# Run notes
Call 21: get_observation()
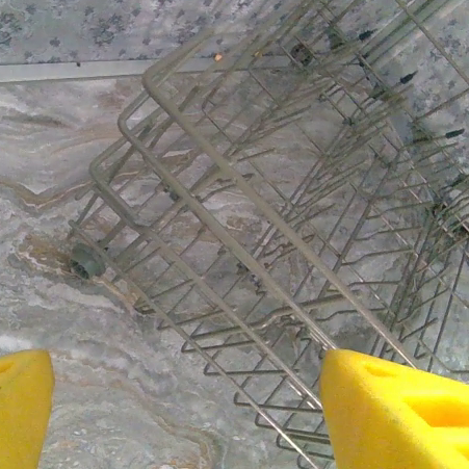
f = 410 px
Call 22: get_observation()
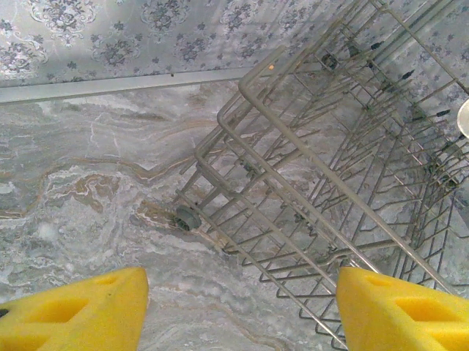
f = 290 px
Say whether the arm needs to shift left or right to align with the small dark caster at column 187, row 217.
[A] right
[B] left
B

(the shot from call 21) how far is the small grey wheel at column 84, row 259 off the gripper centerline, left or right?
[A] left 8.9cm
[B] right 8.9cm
A

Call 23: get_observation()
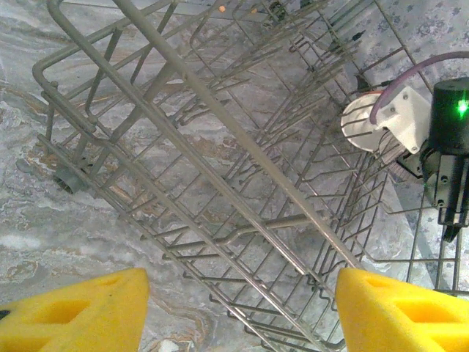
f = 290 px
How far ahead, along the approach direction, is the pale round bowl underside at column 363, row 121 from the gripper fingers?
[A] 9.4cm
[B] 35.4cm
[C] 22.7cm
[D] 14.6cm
B

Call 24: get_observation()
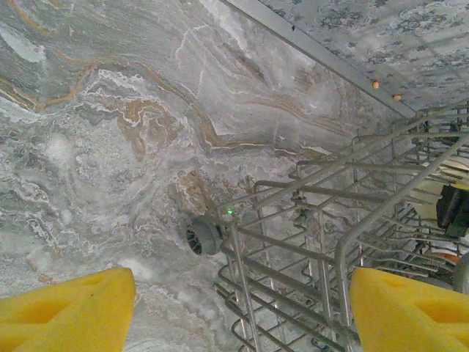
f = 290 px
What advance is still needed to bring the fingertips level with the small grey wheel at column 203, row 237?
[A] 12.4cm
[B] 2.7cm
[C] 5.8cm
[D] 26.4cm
A

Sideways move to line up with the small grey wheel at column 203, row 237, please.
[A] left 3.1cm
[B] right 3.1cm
A

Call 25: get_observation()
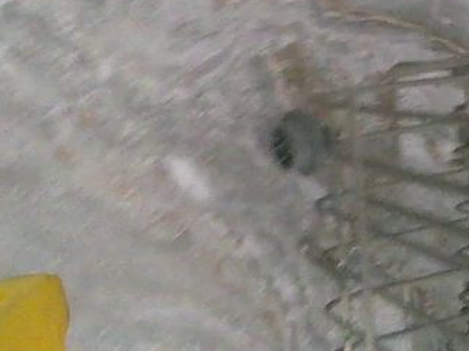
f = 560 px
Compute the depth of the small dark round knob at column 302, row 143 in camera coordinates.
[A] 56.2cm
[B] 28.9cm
B

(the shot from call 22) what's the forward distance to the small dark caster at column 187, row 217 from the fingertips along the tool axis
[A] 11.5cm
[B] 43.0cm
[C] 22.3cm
C

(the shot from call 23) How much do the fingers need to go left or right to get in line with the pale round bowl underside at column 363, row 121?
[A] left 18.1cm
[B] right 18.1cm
B

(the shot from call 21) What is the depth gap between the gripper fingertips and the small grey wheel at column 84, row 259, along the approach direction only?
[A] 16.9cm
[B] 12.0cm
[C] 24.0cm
C

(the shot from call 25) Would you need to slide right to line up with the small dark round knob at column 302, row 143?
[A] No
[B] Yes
B

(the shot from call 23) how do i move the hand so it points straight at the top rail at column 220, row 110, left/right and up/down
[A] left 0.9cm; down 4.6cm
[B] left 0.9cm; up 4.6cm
B

